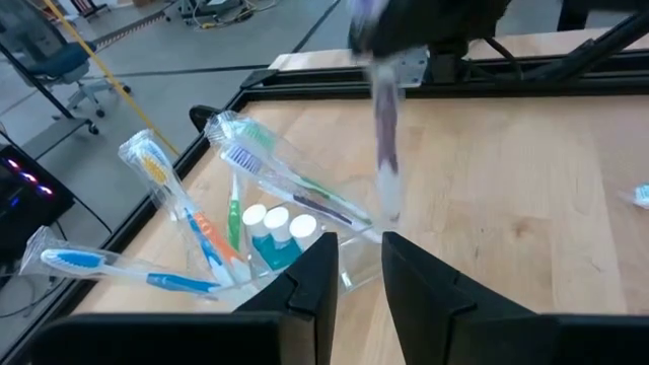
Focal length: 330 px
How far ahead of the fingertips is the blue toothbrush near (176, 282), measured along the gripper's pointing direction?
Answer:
116 millimeters
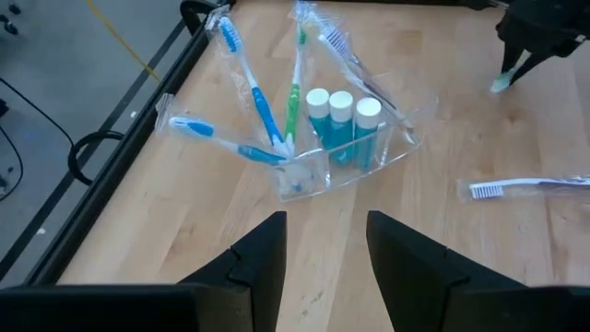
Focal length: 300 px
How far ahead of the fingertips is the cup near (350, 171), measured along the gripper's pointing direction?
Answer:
233 millimeters
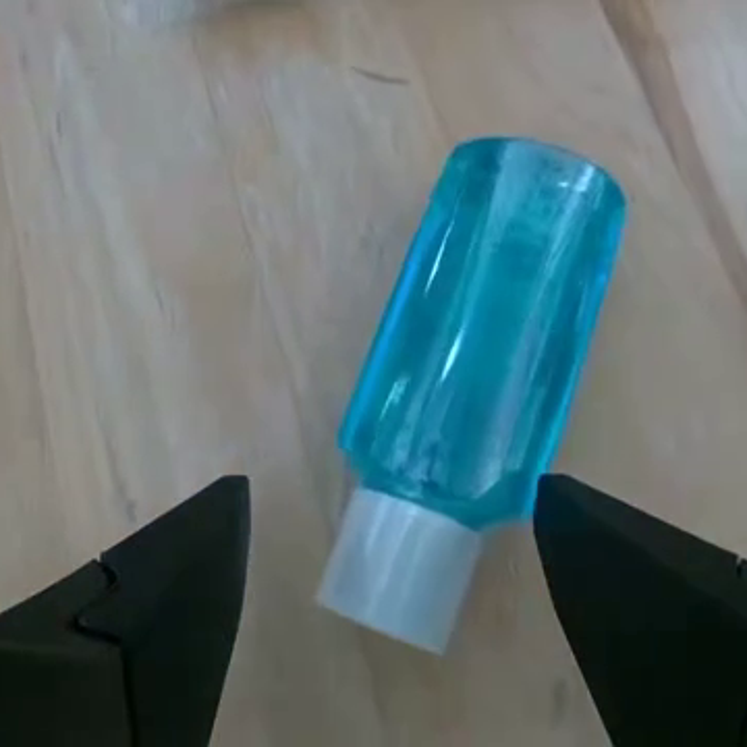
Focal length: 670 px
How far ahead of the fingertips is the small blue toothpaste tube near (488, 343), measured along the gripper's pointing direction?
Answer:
13 millimeters
